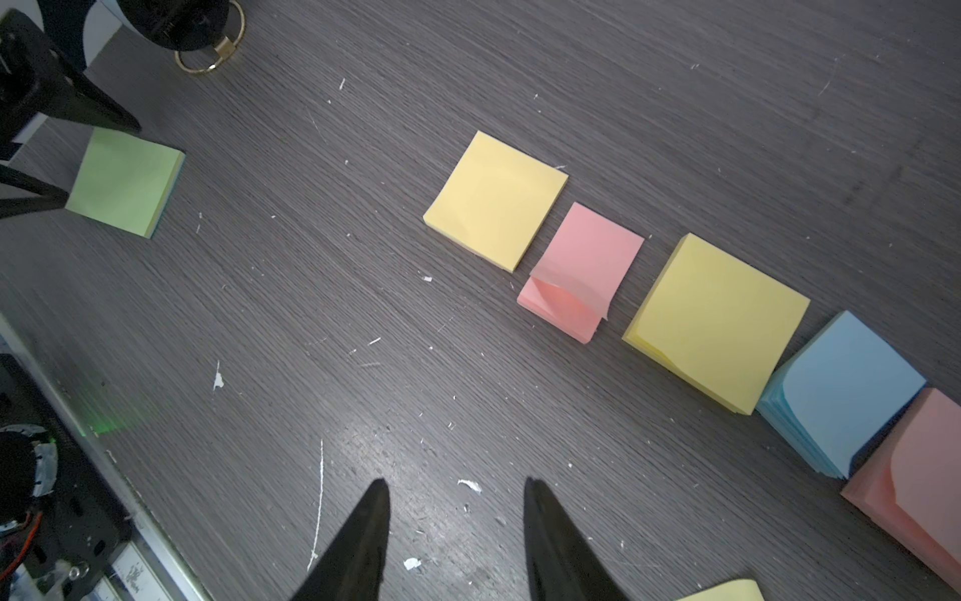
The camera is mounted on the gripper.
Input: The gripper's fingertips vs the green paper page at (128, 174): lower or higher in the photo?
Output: lower
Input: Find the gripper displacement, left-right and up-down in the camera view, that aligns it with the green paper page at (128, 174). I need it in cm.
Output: 29.5 centimeters to the left; 5.2 centimeters up
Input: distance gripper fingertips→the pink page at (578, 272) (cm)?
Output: 16.3 centimeters
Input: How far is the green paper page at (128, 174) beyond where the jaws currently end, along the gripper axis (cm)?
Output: 24.5 centimeters
